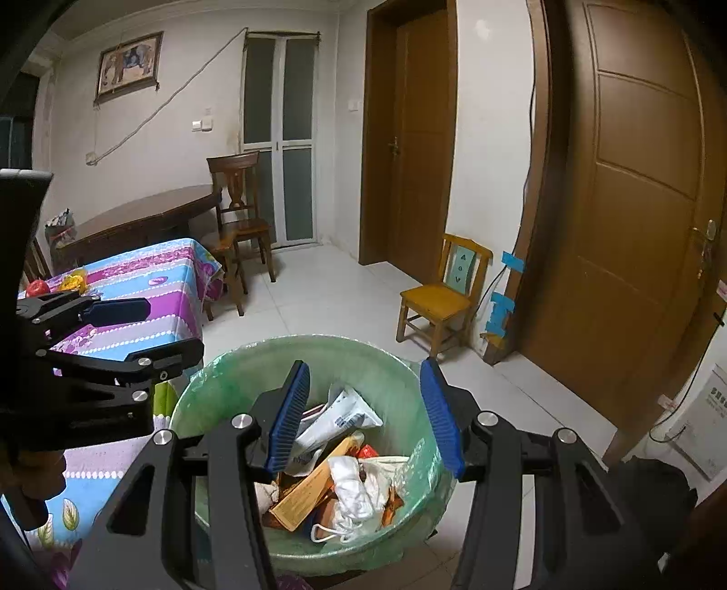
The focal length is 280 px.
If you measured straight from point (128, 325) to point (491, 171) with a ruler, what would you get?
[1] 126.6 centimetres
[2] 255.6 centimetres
[1]
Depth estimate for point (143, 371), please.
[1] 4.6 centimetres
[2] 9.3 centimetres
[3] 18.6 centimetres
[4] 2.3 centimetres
[2]
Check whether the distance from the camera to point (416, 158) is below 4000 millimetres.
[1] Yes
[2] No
[1]
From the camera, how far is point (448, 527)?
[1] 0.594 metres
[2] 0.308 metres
[1]
